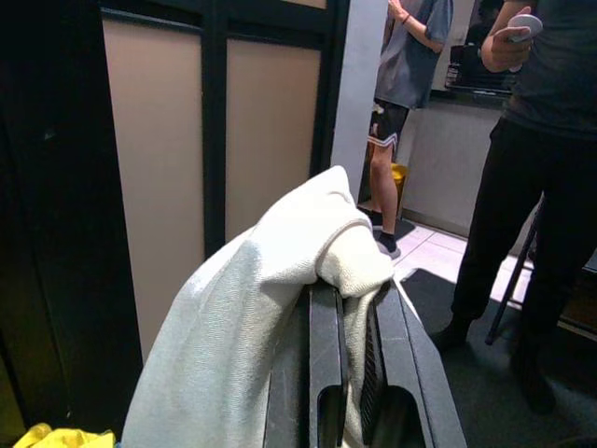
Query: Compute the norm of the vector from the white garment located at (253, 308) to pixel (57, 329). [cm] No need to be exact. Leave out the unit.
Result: 39
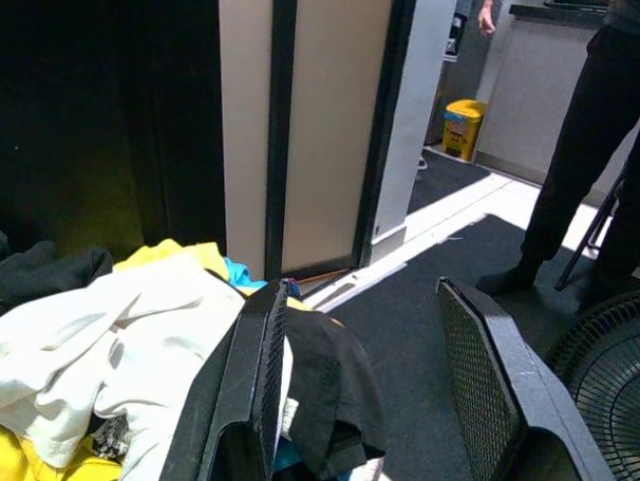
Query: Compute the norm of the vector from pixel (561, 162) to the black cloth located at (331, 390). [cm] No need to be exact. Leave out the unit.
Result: 108
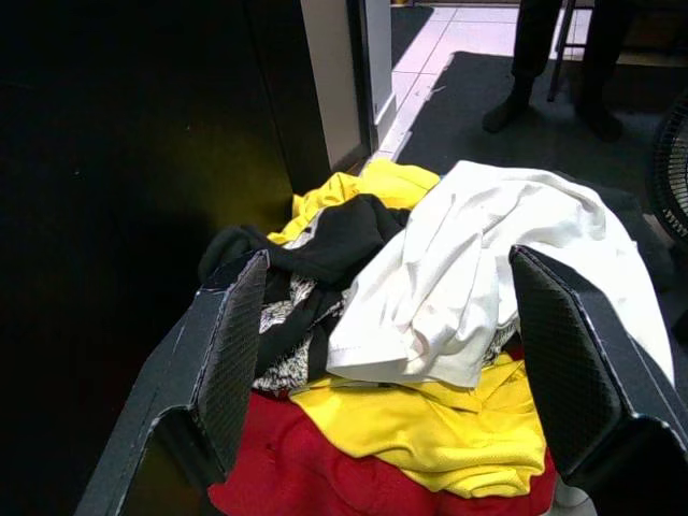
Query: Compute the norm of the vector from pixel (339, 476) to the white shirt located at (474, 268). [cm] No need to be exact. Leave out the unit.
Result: 17
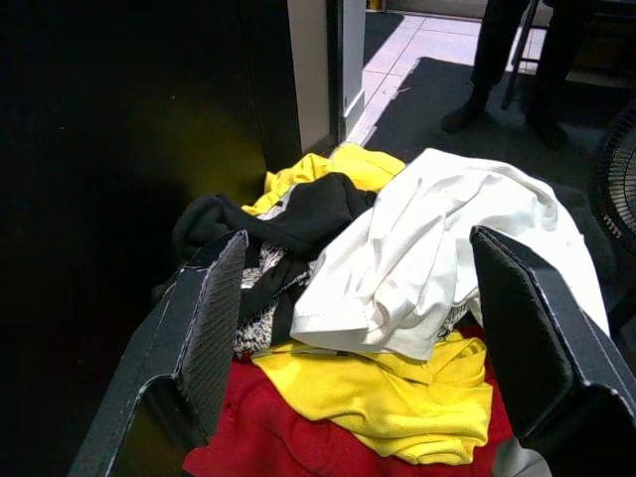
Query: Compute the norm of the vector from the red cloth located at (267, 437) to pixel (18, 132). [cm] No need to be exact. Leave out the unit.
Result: 25
